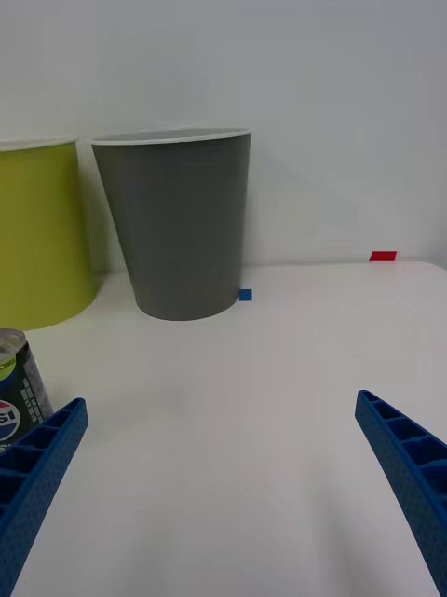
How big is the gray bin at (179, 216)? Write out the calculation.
Real size ≈ 27.9 cm
Edge pixels: (171, 131), (171, 319)
Apparent size = 319 − 131 = 188 px
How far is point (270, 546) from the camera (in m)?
0.233
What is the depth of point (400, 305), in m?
0.505
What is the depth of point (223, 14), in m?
0.476
